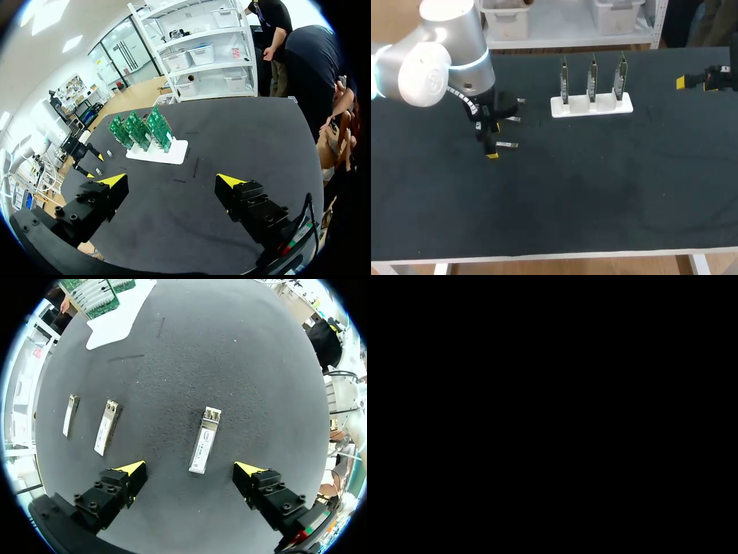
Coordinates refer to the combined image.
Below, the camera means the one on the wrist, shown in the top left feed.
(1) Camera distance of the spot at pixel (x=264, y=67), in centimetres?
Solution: That's 97.6cm.
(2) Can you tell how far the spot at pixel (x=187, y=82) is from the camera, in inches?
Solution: 59.2in from the camera.
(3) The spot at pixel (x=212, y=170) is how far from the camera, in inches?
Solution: 10.7in.
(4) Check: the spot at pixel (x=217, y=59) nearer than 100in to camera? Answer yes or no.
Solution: Yes.
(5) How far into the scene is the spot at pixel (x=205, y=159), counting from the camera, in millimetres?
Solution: Around 303mm.
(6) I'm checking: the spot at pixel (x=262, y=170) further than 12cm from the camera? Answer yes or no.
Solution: Yes.
